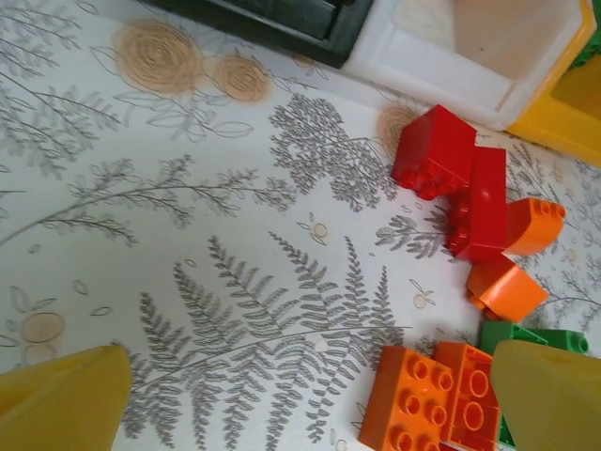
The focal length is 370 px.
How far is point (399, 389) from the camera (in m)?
0.172
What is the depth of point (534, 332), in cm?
22.9
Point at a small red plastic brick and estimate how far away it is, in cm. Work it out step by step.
Position in the image: (435, 154)
Opposite edges: (425, 199), (446, 109)
Size in the image = √((446 - 425)² + (199 - 109)²) = 92 px
True size ≈ 5.3 cm
Distance from the camera = focal length · true size / size in the image = 370 · 5.3 / 92 = 21.3 cm
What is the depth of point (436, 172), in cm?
20.1
